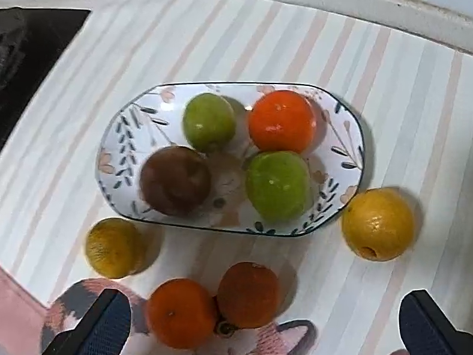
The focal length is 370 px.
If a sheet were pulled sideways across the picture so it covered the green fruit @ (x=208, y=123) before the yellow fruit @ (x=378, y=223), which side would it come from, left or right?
left
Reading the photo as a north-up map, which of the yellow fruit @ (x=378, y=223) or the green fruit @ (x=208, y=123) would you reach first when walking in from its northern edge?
the green fruit
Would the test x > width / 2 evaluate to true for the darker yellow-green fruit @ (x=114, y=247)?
no
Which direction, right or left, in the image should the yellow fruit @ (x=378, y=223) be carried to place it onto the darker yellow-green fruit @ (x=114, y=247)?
left
